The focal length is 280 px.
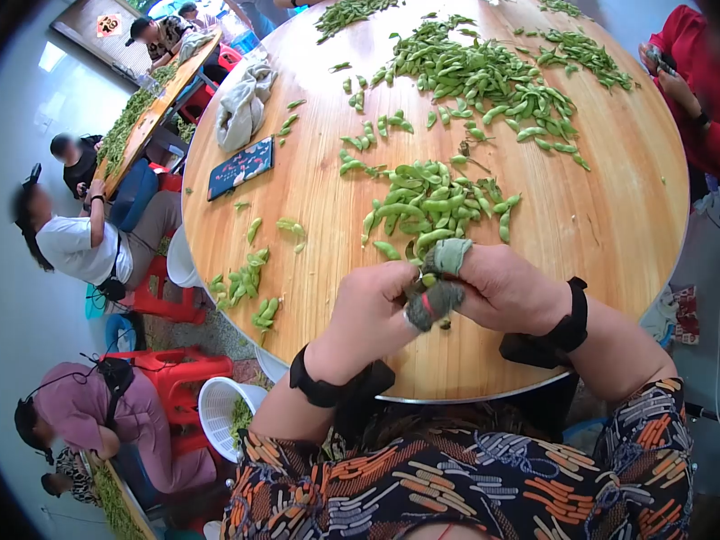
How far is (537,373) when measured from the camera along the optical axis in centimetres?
25.5

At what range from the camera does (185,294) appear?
1.33m

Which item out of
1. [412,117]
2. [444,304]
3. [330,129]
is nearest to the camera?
[444,304]

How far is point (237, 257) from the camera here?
430mm

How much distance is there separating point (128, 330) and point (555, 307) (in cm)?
238.8

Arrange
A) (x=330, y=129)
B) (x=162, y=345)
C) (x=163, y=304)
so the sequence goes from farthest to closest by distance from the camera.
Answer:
1. (x=162, y=345)
2. (x=163, y=304)
3. (x=330, y=129)

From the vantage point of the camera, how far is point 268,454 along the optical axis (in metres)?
0.24

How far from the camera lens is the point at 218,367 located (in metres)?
1.22

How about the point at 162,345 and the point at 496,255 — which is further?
the point at 162,345

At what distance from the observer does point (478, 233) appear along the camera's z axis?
0.31 m

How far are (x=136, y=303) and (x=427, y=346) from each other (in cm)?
152.3

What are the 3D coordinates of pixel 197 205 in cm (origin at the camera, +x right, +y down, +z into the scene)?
(-35.0, -13.9, 50.9)

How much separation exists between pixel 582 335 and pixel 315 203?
373 millimetres

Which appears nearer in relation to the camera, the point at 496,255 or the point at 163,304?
the point at 496,255

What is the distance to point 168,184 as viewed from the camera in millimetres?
1185

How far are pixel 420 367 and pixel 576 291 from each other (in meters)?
0.19

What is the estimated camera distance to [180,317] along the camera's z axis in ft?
4.58

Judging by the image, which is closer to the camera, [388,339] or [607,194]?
[388,339]

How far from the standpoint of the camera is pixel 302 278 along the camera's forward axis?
37.8cm

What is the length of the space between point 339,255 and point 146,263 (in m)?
1.25

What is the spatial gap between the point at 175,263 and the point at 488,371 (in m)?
1.29

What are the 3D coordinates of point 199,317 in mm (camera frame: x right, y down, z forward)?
(-959, 279, 1430)

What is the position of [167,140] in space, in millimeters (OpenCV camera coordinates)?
(-1575, -1047, 1656)
